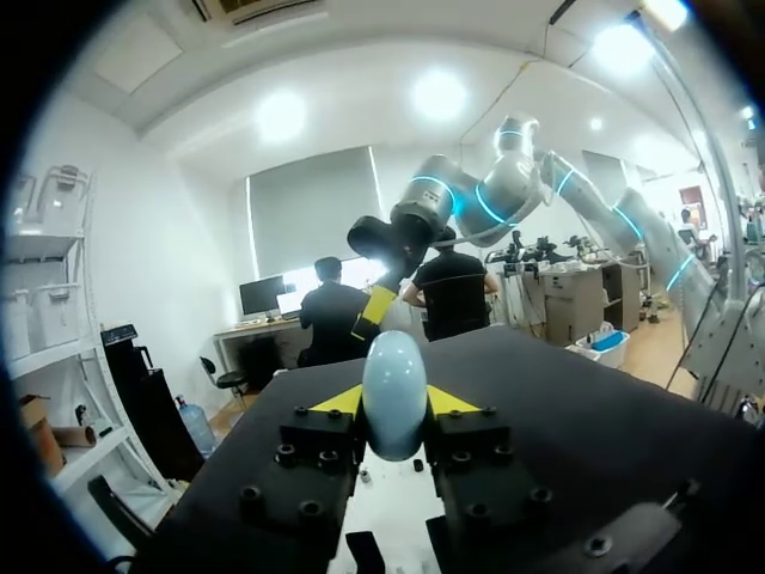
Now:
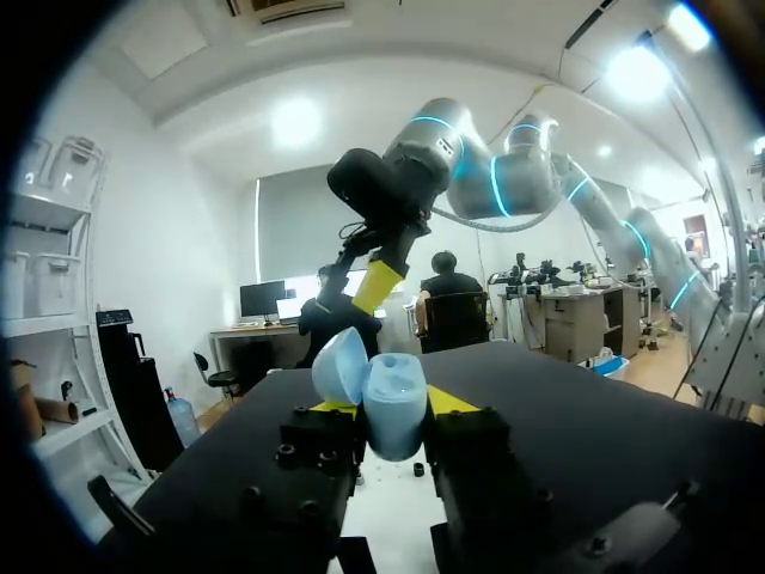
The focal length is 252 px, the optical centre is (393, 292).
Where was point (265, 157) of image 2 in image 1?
[253, 154]
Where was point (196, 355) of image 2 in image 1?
[203, 359]
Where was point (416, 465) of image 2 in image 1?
[416, 462]
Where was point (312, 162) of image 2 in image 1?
[301, 154]
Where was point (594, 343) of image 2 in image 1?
[594, 318]
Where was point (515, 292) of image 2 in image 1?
[513, 269]
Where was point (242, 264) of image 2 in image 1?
[239, 263]
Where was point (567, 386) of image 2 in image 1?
[561, 375]
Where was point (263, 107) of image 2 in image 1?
[245, 106]
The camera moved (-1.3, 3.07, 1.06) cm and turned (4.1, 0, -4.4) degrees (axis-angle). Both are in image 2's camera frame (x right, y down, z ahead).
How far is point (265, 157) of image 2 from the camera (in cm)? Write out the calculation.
Match in image 1: (253, 154)
Lens distortion: too large to triangulate
Depth by eye: about 210.6 cm
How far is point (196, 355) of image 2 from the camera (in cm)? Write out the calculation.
Match in image 1: (203, 359)
Lens distortion: too large to triangulate
Depth by eye: about 135.0 cm
